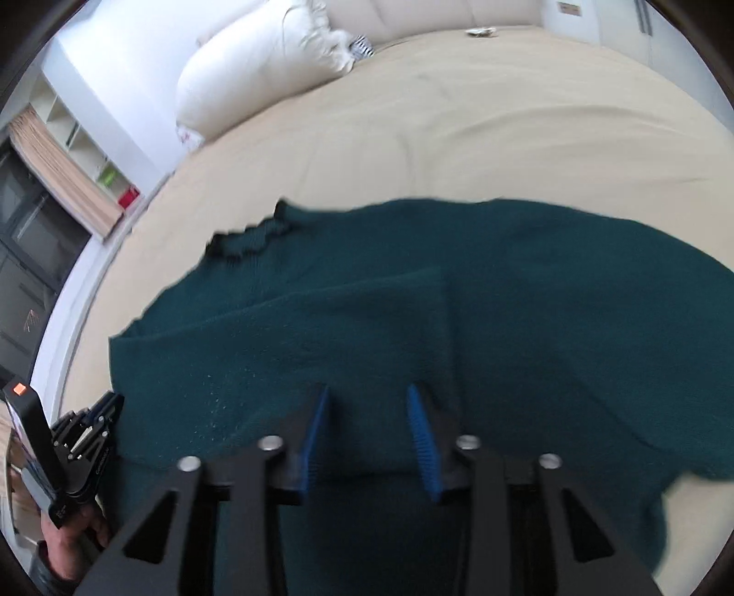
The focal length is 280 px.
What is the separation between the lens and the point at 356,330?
145mm

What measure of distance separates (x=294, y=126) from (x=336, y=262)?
442mm

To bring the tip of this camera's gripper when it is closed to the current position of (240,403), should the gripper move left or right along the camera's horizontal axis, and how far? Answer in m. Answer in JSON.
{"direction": "left", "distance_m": 0.077}

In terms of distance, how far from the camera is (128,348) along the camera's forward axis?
0.801 feet

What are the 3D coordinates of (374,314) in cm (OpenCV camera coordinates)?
(0.4, -0.1, 14.6)

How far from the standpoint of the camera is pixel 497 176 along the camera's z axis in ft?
0.599

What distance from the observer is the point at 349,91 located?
47.7 cm

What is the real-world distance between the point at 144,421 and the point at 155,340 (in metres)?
0.084

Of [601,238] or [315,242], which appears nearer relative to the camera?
[601,238]

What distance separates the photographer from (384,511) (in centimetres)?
9.9

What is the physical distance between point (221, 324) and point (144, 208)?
1.738m

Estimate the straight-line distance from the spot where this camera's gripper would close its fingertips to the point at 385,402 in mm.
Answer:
10

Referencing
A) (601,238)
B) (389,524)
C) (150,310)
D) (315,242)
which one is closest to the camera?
(389,524)

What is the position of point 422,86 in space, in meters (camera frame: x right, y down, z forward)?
(0.094, -0.390, 0.352)

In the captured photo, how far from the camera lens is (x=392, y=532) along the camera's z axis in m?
0.093

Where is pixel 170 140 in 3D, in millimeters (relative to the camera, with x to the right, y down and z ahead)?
(-1253, -1131, 1198)

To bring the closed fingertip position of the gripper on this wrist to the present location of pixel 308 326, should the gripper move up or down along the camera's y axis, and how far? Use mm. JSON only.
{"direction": "up", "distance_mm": 31}

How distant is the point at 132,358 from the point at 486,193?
1.239 ft

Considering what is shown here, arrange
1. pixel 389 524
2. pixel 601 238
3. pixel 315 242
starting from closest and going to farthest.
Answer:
1. pixel 389 524
2. pixel 601 238
3. pixel 315 242

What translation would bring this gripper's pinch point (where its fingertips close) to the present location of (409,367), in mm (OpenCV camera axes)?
(18, -14, -3)

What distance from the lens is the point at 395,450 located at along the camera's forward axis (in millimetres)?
112

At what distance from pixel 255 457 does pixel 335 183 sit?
256 millimetres

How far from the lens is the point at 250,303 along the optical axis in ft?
0.645

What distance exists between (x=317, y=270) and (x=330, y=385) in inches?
3.29

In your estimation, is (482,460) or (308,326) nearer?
(482,460)

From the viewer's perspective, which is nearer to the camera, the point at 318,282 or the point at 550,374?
the point at 550,374

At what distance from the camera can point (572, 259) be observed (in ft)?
0.398
